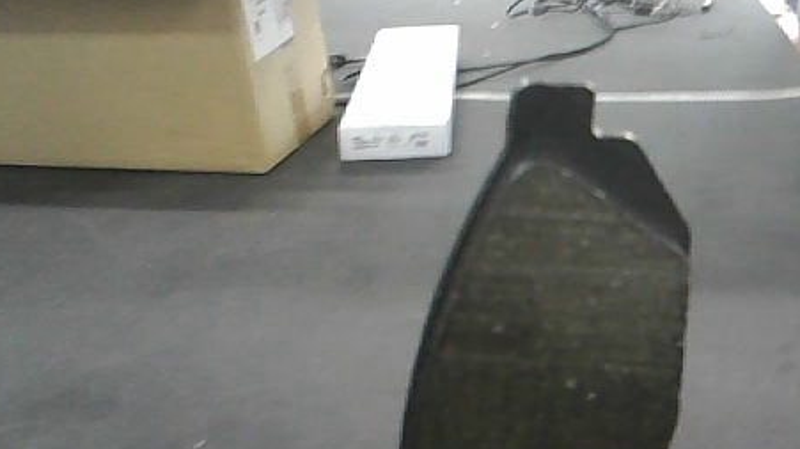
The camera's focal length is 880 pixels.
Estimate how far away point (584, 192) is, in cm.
11.1
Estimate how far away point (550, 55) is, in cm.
154.7
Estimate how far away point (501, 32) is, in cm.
174.5
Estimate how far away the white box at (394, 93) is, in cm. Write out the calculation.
Actual size ≈ 13.8 cm
Edges: (353, 93), (453, 93)
Apparent size = 453 - 353 = 100 px
Distance = focal length * actual size / apparent size = 880 * 13.8 / 100 = 121.4 cm
